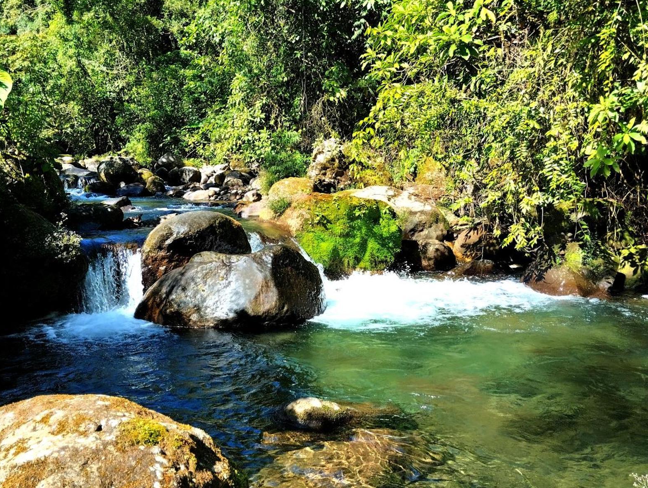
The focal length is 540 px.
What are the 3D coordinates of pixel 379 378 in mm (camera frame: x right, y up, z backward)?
(694, -1685, -6702)

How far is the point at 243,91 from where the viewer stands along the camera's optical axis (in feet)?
61.4

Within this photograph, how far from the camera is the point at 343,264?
12339 millimetres

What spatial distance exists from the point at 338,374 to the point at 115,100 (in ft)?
92.2

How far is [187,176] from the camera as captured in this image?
24.3m

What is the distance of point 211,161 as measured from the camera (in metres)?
25.0

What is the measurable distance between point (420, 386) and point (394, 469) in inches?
81.7

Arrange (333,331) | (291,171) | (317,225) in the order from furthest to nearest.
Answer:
(291,171)
(317,225)
(333,331)

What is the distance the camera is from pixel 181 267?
32.6 feet

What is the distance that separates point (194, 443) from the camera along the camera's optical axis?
2602mm

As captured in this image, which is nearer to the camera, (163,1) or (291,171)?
(291,171)

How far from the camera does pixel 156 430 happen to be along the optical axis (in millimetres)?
2546

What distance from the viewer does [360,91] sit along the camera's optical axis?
18936 millimetres

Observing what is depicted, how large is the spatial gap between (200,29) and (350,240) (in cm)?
1213

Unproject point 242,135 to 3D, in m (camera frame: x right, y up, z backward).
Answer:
(-2.68, 3.55, -17.93)

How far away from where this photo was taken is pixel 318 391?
6.32 metres

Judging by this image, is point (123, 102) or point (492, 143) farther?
point (123, 102)

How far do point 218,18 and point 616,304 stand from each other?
1588 centimetres

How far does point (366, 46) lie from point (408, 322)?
6787 mm

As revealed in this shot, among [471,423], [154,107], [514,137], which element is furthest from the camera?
[154,107]

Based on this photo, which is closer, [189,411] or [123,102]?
[189,411]

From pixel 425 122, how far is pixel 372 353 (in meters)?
6.01

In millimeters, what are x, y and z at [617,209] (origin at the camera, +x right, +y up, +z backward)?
(6075, 698, -11345)
